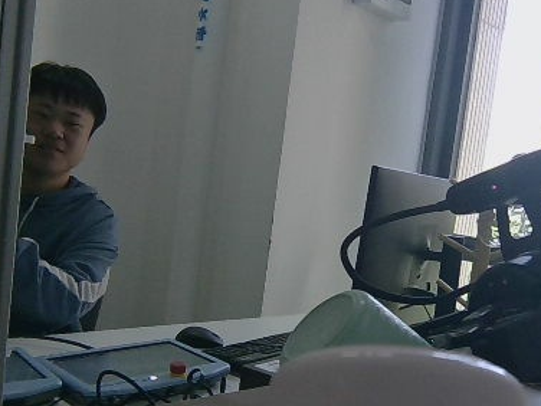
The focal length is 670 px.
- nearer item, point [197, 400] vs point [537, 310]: point [537, 310]
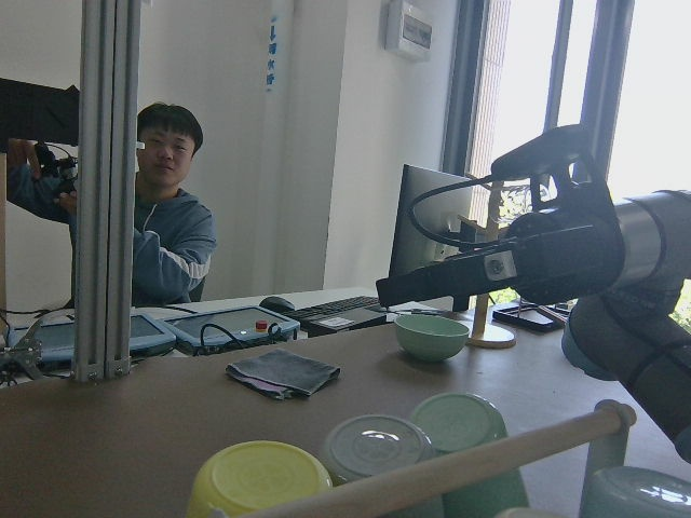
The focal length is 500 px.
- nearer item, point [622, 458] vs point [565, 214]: point [622, 458]
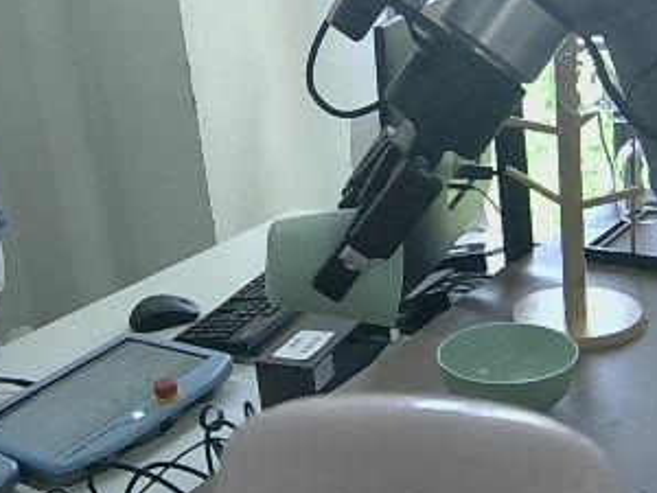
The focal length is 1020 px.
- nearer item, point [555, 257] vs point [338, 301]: point [338, 301]
